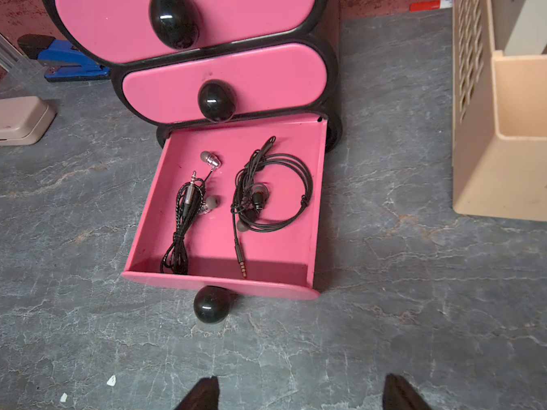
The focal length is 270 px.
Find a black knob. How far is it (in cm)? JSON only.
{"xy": [173, 17], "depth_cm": 16.6}
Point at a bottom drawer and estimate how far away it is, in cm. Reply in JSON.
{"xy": [278, 252], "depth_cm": 25.6}
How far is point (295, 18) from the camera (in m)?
0.18
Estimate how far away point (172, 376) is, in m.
0.24
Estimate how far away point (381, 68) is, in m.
0.34
